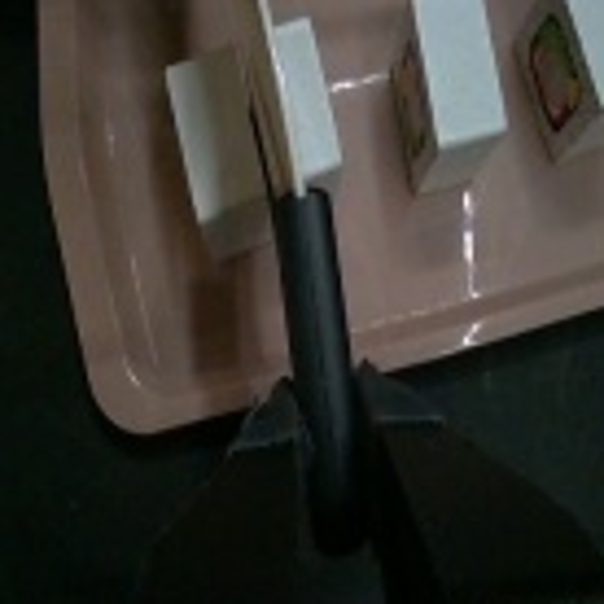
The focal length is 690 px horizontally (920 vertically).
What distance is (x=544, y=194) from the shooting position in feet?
0.78

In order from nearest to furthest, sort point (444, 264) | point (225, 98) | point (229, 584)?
point (229, 584), point (225, 98), point (444, 264)

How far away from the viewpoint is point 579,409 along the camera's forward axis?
0.23m

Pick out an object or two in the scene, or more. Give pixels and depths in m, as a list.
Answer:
- knife (304, 260): 0.125 m
- sushi roll (216, 146): 0.200 m
- pink tray (413, 334): 0.225 m

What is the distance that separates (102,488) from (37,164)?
87mm

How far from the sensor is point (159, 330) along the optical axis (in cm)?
22.8

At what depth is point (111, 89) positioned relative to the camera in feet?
0.80

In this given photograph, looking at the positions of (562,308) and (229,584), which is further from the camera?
(562,308)

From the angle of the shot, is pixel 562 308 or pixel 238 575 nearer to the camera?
pixel 238 575

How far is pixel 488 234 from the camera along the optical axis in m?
0.24

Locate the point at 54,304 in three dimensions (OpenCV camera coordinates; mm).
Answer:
(-83, 1, 231)

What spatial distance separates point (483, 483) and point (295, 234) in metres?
0.05

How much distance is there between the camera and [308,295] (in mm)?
124

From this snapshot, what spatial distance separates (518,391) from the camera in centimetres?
23.0

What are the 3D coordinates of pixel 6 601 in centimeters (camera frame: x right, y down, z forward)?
(-9.3, 7.1, 21.3)

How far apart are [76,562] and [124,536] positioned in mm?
16

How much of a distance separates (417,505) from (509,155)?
0.555 ft

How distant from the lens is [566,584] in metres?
0.08
